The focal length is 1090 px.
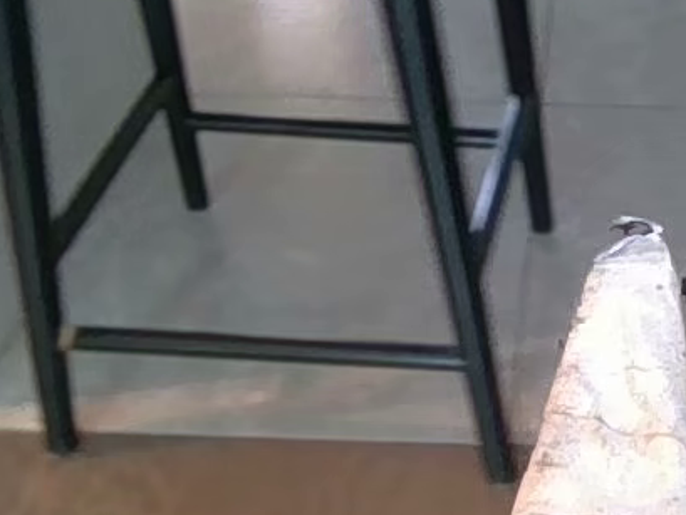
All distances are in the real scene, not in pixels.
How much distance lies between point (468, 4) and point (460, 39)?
11.5 cm

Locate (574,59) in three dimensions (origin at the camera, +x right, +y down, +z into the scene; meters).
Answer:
(0.337, -0.287, 1.561)

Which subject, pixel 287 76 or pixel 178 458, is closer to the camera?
pixel 178 458

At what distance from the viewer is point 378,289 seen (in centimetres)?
120.6

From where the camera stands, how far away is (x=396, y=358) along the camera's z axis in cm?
92.7

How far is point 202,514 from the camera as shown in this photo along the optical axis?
0.99m

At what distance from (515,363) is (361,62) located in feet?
2.16

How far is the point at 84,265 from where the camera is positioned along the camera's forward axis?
128.5 cm

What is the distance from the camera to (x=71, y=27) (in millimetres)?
1319

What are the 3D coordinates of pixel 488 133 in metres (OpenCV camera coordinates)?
(0.159, -0.132, 1.165)

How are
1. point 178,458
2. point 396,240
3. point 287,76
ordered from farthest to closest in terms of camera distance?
1. point 287,76
2. point 396,240
3. point 178,458

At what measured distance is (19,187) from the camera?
0.91 m

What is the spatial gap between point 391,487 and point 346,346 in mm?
145

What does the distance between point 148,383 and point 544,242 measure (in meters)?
0.45

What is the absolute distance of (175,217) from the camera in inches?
53.07

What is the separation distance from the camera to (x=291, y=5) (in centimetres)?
176.6

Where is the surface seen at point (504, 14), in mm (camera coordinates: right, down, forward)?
(159, -236, 1065)

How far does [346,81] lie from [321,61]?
2.74 inches

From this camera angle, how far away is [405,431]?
1035mm

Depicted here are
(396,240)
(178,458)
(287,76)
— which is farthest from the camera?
(287,76)

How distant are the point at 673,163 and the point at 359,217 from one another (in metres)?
0.40

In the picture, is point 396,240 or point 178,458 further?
point 396,240
